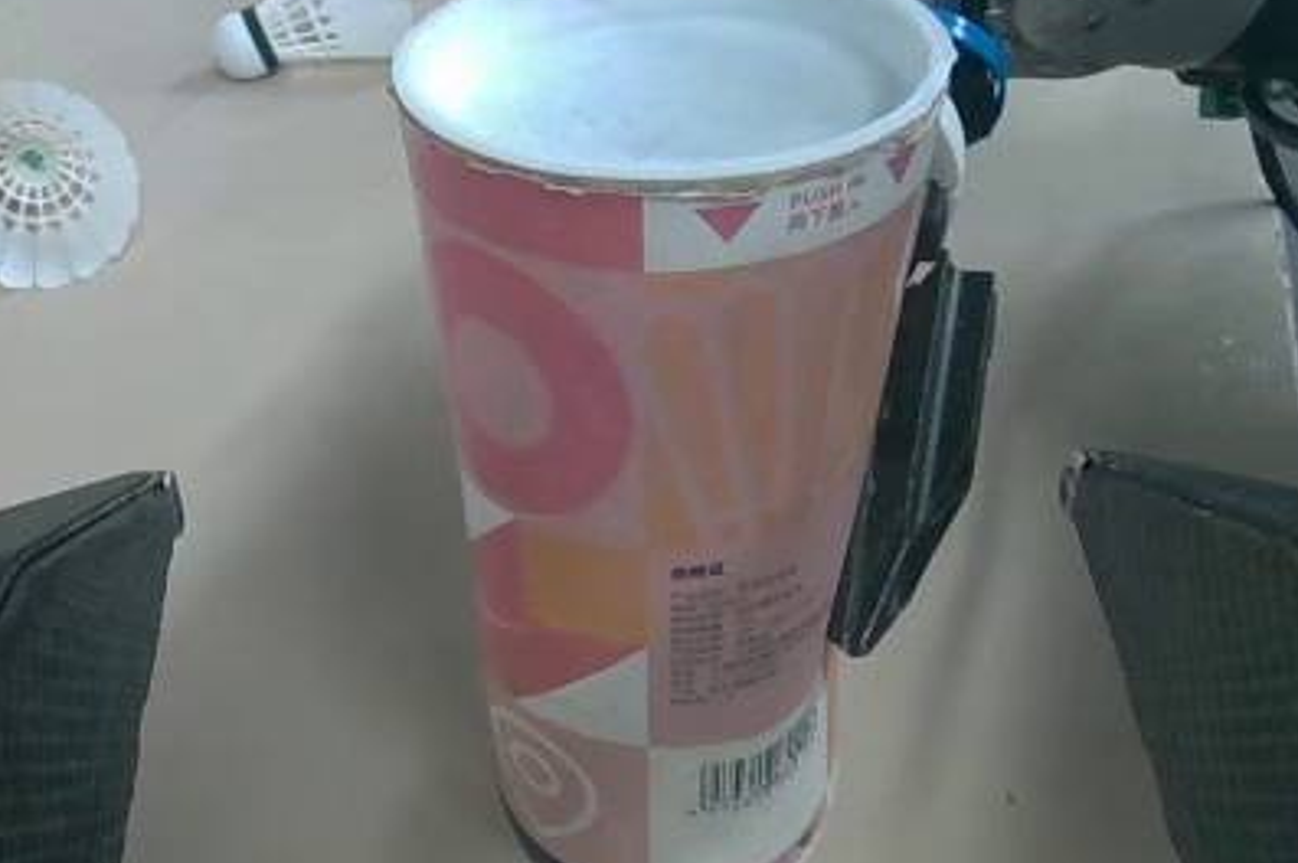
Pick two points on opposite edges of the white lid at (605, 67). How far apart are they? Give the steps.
True span ~ 6.4 cm
Edges: (393, 67), (949, 67)
Apparent span = 949 - 393 = 556 px
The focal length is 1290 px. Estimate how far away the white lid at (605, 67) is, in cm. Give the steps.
Depth = focal length * true span / apparent span = 1290 * 6.4 / 556 = 14.8 cm
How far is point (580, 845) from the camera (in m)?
0.213
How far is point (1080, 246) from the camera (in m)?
0.382
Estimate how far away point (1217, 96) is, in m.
0.320
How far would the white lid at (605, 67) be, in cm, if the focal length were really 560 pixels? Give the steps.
Depth = focal length * true span / apparent span = 560 * 6.4 / 556 = 6.4 cm
